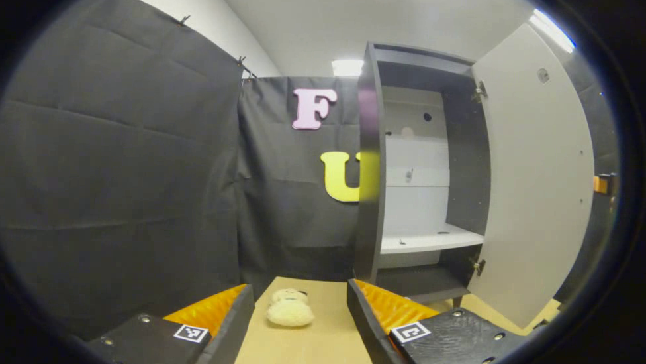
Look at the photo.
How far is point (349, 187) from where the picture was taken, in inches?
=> ~44.0 in
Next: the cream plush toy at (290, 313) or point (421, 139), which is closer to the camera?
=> the cream plush toy at (290, 313)
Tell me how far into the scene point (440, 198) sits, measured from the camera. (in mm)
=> ~752 mm
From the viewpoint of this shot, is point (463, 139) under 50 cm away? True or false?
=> false
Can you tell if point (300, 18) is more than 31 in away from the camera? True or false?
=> true
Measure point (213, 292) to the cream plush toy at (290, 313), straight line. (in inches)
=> ~21.7 in
